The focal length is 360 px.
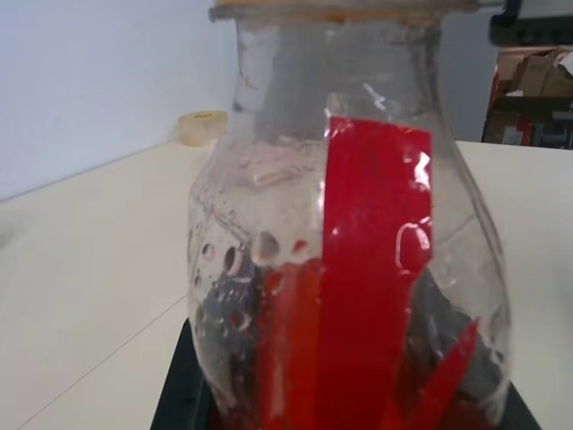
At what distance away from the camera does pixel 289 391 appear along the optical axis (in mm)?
61

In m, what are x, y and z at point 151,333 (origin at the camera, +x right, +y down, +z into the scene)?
(-0.103, 0.089, 0.270)

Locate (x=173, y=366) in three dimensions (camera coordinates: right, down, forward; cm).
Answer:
(-2.2, 2.9, 6.9)

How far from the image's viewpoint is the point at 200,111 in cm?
77.0

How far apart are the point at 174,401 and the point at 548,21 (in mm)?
138

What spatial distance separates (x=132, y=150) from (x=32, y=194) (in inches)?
7.59

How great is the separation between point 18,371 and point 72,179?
0.41 metres

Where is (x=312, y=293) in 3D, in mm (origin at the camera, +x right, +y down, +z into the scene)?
(5, 15, 72)

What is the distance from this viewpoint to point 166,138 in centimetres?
72.2

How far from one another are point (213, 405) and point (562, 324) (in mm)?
290

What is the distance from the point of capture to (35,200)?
0.51 metres

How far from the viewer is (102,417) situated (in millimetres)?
214

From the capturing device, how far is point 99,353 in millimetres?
256

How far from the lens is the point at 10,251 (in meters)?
0.39

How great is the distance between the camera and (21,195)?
1.739 feet

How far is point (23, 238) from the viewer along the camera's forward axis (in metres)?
0.41

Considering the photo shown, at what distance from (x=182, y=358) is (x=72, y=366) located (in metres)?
0.23
